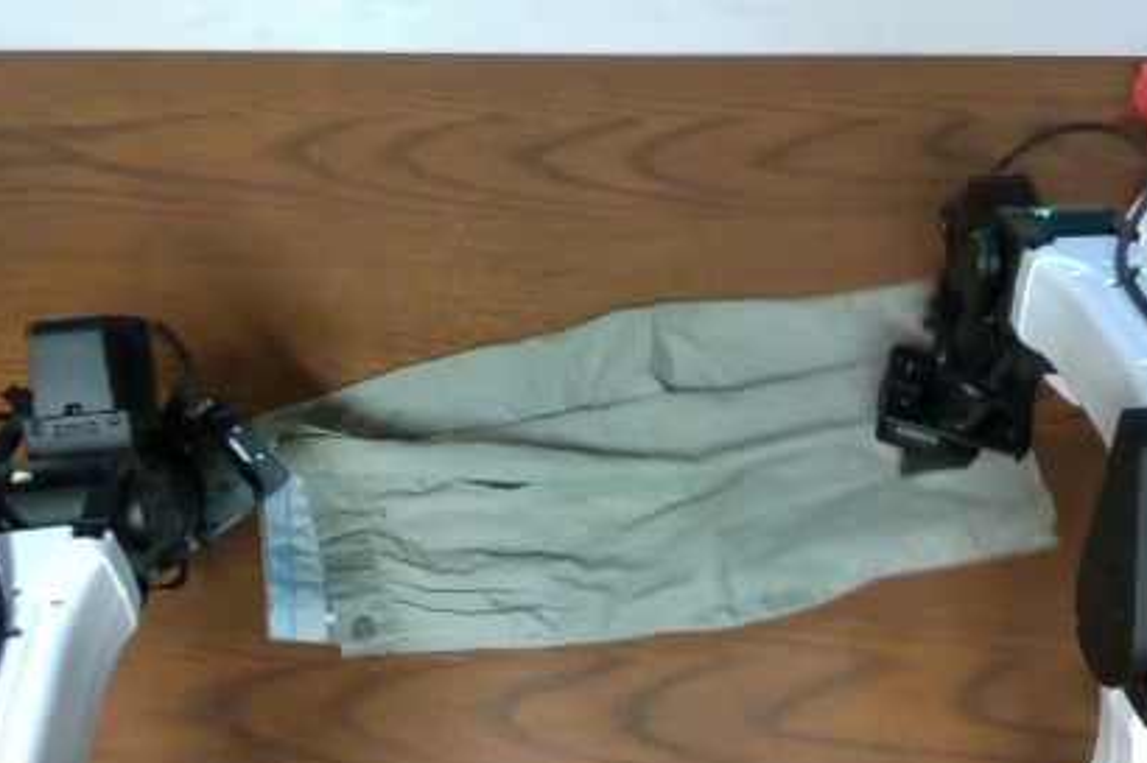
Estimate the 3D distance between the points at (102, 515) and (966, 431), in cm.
56.1
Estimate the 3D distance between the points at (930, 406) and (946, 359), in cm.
4.1
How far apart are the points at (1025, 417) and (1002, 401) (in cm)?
6.7
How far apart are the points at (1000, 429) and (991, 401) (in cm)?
5.2
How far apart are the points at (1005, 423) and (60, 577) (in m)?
0.620
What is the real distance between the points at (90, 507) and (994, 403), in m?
0.555
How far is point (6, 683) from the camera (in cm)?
48.1
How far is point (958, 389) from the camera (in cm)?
82.4
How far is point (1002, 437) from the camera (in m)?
0.865
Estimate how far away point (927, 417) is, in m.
0.865
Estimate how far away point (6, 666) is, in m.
0.487
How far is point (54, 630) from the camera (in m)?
0.504
